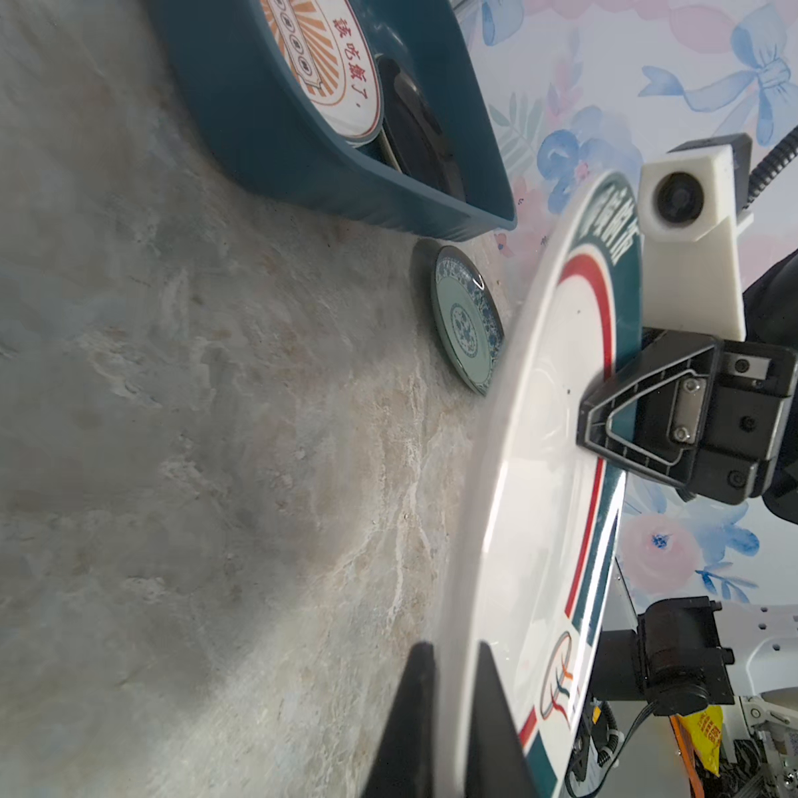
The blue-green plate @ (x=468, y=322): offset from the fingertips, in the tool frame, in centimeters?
Right 1.2 cm; down 4.9 cm; forward 38.7 cm
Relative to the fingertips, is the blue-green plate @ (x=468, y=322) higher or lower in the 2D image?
Higher
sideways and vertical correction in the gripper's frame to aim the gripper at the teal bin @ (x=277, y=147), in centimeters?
Left 8.5 cm; up 9.5 cm
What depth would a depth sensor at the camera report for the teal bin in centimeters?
21.2 cm
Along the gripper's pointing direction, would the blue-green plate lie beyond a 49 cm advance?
No
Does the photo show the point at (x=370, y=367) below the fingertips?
No
